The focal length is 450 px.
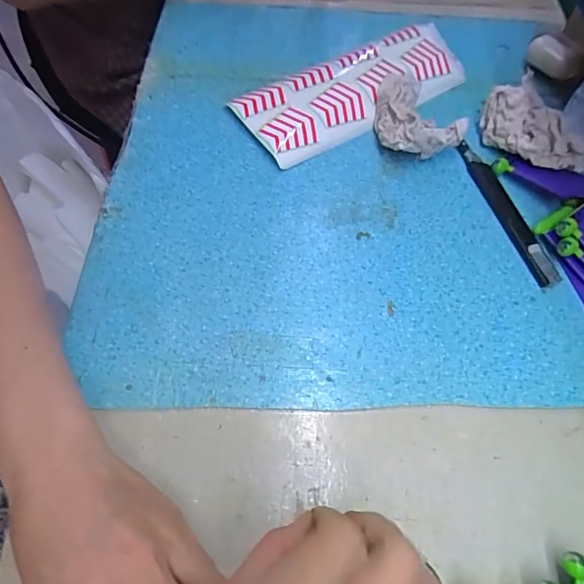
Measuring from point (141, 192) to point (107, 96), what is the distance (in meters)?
0.29

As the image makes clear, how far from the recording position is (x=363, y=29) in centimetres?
47.6

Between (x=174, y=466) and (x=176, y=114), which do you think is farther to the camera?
(x=176, y=114)

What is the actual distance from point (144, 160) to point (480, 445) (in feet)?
1.10

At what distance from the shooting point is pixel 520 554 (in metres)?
0.26

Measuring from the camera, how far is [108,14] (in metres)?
0.53

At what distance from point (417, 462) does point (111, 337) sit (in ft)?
0.71

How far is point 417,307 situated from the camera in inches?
12.79

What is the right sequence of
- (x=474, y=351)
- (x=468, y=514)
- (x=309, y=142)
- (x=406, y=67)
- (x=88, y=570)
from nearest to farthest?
(x=88, y=570) < (x=468, y=514) < (x=474, y=351) < (x=309, y=142) < (x=406, y=67)

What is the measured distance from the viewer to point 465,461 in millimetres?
278

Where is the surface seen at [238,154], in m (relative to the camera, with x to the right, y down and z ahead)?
(-0.046, -0.118, 0.384)

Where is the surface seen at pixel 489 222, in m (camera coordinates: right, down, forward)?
(0.160, -0.057, 0.361)

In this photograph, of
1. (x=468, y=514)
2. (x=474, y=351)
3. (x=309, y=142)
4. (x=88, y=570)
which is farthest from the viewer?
(x=309, y=142)

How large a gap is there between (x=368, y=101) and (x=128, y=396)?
31.7 centimetres

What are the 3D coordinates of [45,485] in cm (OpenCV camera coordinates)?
(-12.0, 9.4, 21.8)

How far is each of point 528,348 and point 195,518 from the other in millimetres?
247

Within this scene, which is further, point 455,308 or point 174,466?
point 455,308

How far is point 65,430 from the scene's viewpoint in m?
0.24

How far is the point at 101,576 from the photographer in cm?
19.6

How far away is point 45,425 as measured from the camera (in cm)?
23.7

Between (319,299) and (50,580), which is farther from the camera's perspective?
(319,299)

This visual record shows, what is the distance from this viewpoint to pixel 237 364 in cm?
30.1

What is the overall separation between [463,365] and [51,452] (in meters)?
0.26
